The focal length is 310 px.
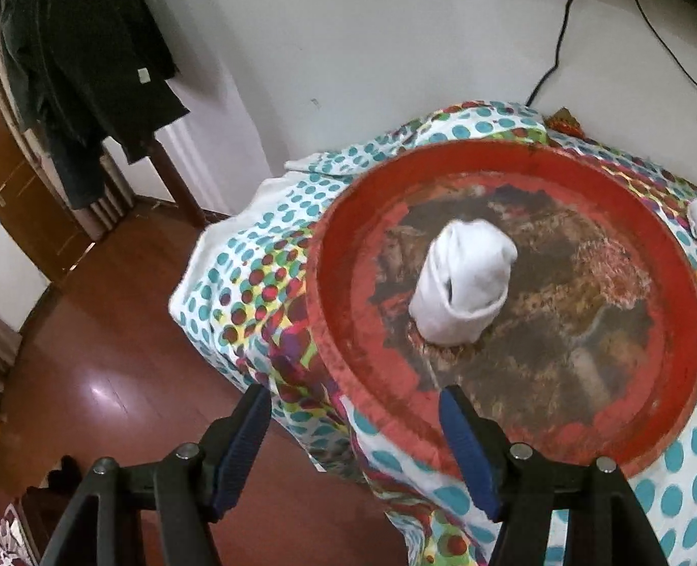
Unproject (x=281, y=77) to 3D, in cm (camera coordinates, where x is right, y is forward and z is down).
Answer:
(-15.6, 59.6, -47.7)

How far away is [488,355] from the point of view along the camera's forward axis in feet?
0.593

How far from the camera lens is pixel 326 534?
55.6cm

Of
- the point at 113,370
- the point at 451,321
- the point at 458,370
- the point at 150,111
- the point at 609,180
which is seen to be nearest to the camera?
the point at 451,321

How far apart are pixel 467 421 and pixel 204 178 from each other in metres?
1.341

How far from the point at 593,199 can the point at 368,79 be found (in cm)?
45.4

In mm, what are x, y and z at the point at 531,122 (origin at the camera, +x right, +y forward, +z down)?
(248, 335, -225)

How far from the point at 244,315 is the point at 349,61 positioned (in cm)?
49.8

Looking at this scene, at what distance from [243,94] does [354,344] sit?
0.789 metres

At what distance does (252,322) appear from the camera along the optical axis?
0.402 m

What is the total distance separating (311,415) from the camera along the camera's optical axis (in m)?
0.297

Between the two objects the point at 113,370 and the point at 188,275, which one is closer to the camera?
the point at 188,275

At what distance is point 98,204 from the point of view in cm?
169.9

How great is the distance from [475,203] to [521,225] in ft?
0.164

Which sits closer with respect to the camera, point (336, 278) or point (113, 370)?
point (336, 278)

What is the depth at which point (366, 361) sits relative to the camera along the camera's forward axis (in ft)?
0.639

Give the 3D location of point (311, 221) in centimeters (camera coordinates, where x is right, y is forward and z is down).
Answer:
(-5.8, 48.0, -9.5)

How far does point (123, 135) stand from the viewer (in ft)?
1.539

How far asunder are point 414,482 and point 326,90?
0.678m

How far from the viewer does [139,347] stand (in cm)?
104.9

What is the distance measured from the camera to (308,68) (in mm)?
547

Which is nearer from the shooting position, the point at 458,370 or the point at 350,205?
the point at 458,370

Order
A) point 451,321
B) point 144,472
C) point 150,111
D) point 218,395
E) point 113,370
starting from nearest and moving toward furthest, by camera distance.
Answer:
1. point 144,472
2. point 451,321
3. point 150,111
4. point 218,395
5. point 113,370
